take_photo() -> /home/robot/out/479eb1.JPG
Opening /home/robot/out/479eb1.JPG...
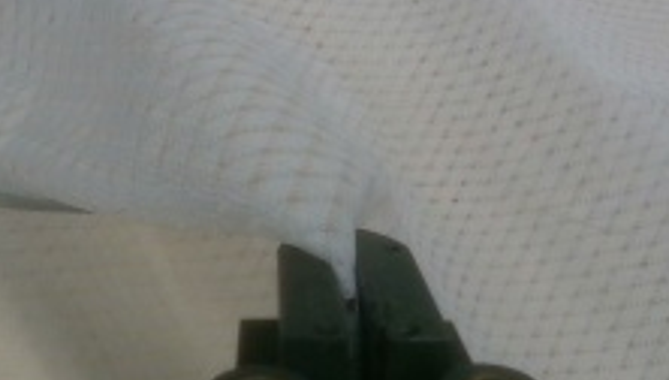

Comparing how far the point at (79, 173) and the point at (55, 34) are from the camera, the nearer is the point at (79, 173).
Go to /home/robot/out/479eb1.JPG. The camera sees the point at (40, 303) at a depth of 16.1 cm.
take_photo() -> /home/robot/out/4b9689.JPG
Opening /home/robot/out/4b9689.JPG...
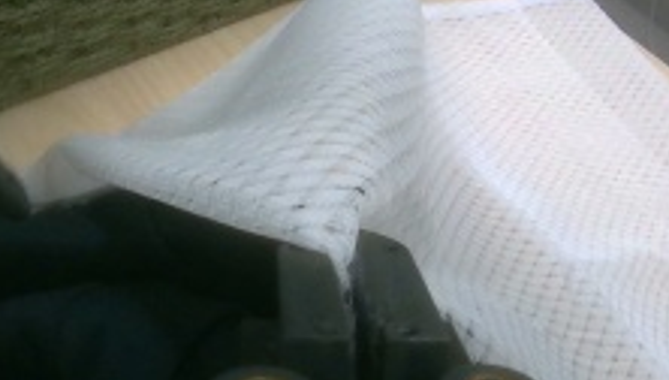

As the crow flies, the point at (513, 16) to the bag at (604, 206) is 13.6 cm.
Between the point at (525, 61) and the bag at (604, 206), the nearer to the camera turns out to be the bag at (604, 206).
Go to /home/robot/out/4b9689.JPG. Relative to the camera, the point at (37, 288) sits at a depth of 19.3 cm.
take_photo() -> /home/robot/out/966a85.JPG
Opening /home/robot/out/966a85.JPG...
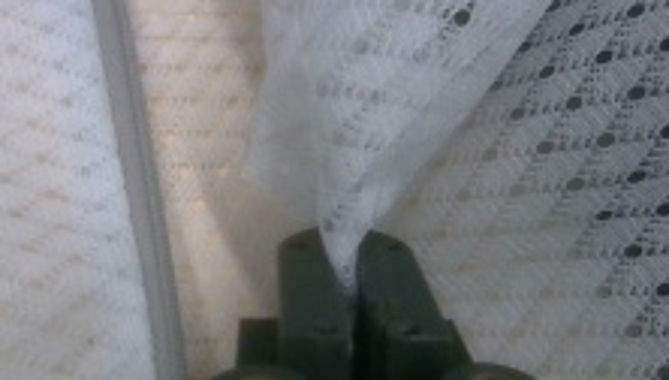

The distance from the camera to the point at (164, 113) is 12.4 cm.
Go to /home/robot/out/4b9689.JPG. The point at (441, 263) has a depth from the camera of 27.7 cm.
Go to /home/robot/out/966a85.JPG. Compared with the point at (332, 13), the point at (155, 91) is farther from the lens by 2.9 cm.
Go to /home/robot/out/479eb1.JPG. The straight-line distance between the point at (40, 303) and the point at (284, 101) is 8.5 cm.
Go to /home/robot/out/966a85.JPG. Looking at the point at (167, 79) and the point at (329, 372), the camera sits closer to the point at (329, 372).
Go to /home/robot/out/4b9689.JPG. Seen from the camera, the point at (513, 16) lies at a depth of 39.9 cm.
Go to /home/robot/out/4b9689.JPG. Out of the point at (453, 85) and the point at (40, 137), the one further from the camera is the point at (453, 85).
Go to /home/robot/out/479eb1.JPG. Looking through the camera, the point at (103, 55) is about 15.8 cm away.
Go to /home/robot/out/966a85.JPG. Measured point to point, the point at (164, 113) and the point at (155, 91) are 0.4 cm apart.
